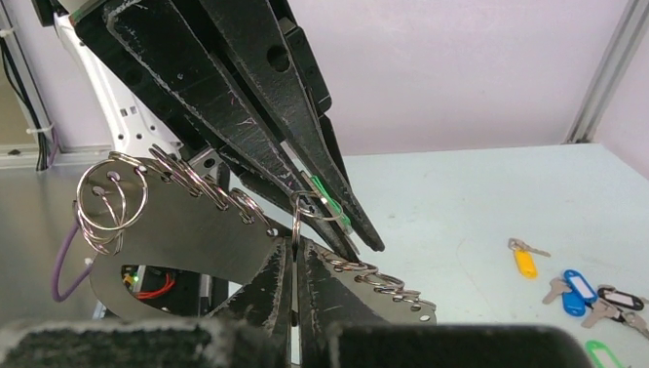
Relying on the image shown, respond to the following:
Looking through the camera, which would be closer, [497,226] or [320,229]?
[320,229]

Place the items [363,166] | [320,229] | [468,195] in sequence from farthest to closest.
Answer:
[363,166] → [468,195] → [320,229]

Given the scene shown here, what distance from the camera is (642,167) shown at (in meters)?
0.755

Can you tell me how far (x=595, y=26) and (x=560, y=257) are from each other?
443 mm

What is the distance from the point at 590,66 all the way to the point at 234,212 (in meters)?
0.873

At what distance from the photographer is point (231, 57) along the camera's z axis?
14.3 centimetres

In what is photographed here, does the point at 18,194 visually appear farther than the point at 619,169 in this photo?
No

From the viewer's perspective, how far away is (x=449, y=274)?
0.540 m

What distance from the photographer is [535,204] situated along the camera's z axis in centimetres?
66.8

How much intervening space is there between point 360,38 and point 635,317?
1.770 ft

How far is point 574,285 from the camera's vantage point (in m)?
0.523

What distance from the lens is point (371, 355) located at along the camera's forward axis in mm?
33

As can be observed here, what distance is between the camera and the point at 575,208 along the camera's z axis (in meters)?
0.664

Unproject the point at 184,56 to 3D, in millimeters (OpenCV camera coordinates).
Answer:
(-46, -42, 137)

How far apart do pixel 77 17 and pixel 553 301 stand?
555mm

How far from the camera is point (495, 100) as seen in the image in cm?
82.1

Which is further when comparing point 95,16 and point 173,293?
point 173,293

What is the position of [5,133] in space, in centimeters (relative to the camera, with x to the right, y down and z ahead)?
(-56.3, -9.0, 70.1)

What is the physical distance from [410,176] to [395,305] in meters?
0.566

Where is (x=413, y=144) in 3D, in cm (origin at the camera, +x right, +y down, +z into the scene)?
(17.6, -7.7, 85.5)

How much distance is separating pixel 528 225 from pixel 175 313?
49.9cm

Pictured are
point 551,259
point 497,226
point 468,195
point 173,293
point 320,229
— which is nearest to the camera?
point 320,229

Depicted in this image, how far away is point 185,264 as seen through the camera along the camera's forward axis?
0.145 meters
